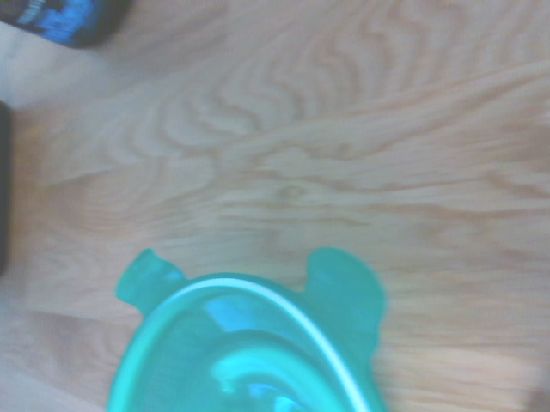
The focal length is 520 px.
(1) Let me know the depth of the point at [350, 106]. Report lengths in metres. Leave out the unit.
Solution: 0.210
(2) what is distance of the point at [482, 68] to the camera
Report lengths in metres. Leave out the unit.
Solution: 0.173
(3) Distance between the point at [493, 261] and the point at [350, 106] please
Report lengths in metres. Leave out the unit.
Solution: 0.083
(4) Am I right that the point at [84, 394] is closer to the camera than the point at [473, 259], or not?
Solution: Nope
